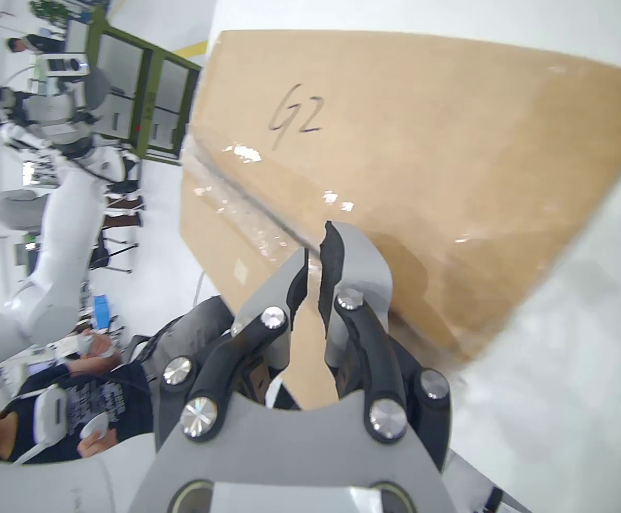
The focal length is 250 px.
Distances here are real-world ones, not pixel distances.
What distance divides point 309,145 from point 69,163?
1.459 ft

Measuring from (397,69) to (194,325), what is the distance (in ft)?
3.312

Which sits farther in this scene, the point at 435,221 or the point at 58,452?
the point at 58,452

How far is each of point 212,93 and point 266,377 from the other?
26.0 cm

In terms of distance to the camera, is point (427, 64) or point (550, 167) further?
point (427, 64)

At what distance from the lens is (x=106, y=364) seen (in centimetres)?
84.7

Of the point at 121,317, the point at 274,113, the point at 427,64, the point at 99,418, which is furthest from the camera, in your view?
the point at 121,317

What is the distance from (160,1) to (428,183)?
407.1 cm

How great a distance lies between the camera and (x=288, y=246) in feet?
0.592

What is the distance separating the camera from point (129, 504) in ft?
0.981

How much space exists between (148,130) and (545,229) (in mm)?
1858

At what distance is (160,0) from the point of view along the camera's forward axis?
8.008 ft

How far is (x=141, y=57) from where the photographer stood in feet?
4.206

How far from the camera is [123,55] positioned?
1.227m

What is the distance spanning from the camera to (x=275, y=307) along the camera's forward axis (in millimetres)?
88

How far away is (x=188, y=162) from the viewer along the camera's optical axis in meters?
0.271

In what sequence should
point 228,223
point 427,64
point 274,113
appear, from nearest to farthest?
point 427,64 < point 274,113 < point 228,223

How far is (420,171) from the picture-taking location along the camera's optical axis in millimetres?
117

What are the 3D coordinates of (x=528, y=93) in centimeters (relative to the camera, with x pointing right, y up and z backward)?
(8.4, 6.2, -8.9)

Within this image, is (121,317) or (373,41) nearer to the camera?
(373,41)

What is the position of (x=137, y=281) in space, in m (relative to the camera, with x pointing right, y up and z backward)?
(-2.228, -0.334, -3.047)

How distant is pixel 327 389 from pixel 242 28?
0.631 meters

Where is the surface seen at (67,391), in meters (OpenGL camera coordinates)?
(-0.767, -0.429, -0.717)
